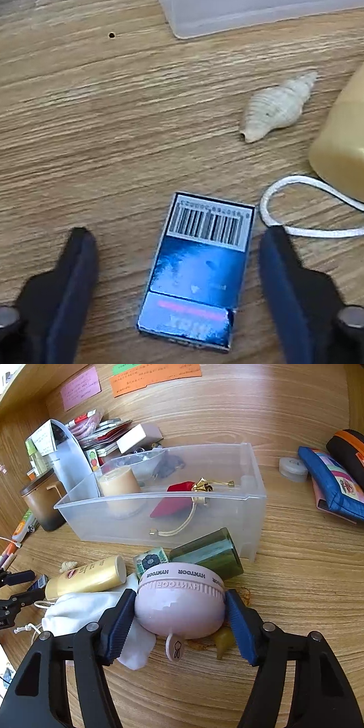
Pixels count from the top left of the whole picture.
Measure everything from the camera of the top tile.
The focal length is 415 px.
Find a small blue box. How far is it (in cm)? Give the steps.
Position in the image: (198, 278)
Opposite edges: (153, 261), (243, 280)
Size in the image = √((243 − 153)² + (280 − 261)²) = 92 px
Actual size ≈ 2.7 cm
Depth = focal length × actual size ÷ size in the image = 415 × 2.7 ÷ 92 = 12.2 cm
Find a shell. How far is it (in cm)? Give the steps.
Position in the image: (278, 107)
Opposite edges: (270, 86), (290, 126)
Size in the image = √((290 − 270)² + (126 − 86)²) = 45 px
Actual size ≈ 1.6 cm
Depth = focal length × actual size ÷ size in the image = 415 × 1.6 ÷ 45 = 14.8 cm
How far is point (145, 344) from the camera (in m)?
0.11
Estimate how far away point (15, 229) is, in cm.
13.2
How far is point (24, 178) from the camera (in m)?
0.14
